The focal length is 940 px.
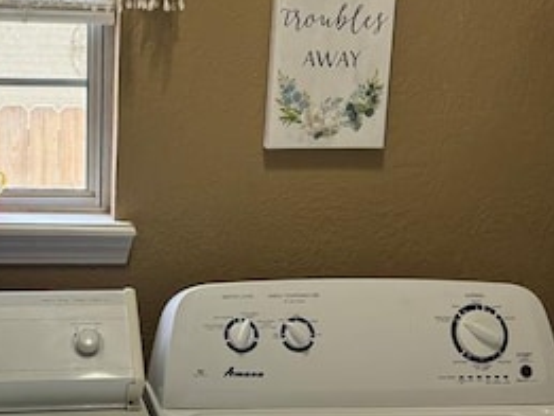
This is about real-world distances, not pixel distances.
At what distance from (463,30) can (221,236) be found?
1.89 ft

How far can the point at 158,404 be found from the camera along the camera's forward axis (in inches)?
57.0

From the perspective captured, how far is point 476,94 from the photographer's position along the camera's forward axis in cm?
184

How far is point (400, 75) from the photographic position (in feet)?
5.87

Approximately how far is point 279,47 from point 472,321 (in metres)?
0.57

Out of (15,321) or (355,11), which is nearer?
(15,321)

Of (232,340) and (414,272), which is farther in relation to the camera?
(414,272)

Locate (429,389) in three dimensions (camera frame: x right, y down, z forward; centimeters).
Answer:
(24, 29, 156)

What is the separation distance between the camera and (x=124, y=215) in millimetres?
1703

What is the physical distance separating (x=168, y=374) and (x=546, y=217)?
0.85m

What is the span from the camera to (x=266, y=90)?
172cm

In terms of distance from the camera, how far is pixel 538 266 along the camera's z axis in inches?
76.0

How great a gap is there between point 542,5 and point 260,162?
0.59m

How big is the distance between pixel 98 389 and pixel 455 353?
58 cm

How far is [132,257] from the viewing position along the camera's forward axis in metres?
1.72

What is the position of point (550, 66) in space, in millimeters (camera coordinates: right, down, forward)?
(496, -258, 1861)

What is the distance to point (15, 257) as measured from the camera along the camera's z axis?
165 centimetres

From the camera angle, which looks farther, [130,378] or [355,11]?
[355,11]

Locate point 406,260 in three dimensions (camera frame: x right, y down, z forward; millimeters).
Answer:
(241, 101, 1858)

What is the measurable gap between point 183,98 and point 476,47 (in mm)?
548

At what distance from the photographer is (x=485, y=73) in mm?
1832
